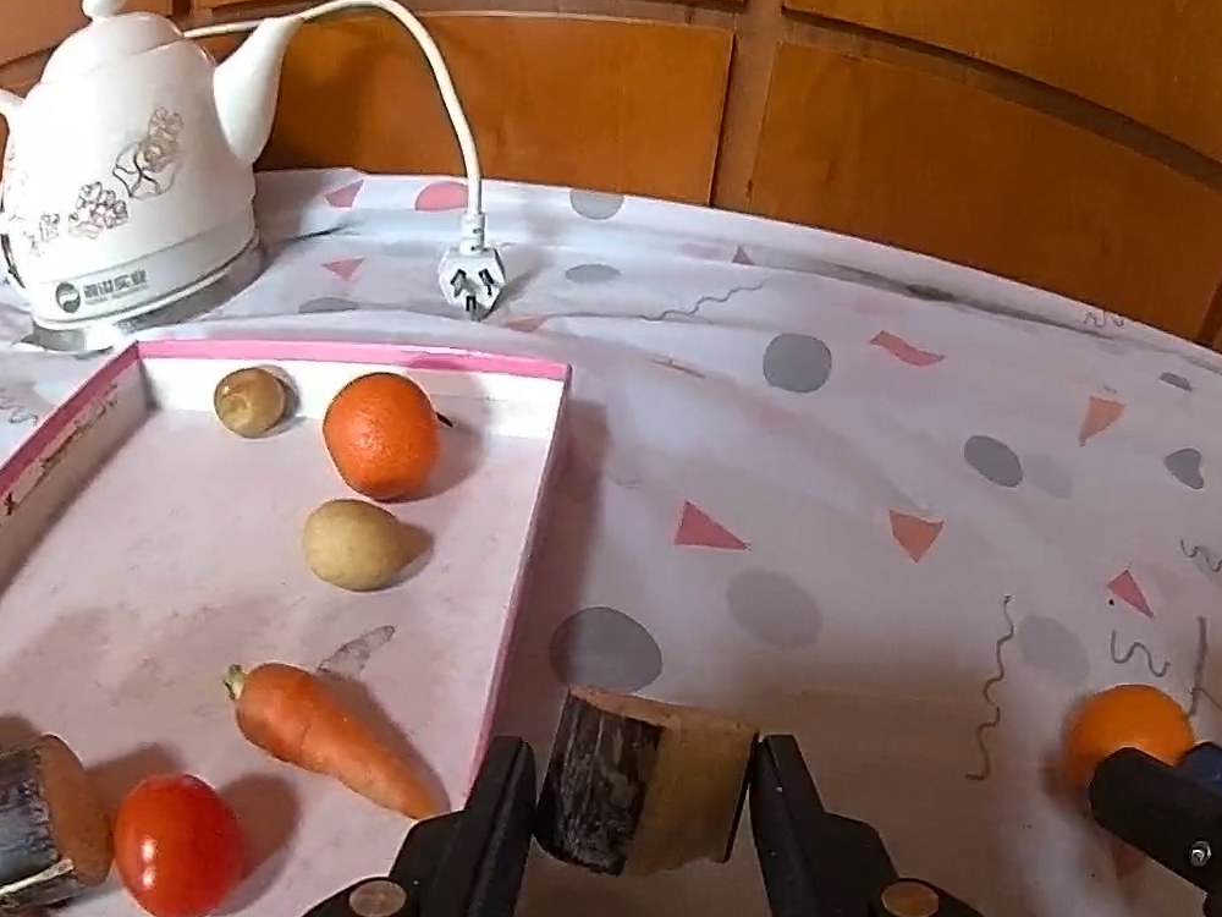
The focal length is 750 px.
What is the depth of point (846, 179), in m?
0.412
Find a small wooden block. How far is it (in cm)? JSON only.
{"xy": [642, 788], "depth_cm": 10.3}
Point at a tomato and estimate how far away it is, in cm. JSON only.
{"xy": [180, 844], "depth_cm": 11.8}
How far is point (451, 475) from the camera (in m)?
0.243
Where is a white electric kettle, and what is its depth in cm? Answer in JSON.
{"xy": [119, 220], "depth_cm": 27.1}
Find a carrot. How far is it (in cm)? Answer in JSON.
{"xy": [289, 710], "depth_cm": 14.9}
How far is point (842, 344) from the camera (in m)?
0.318
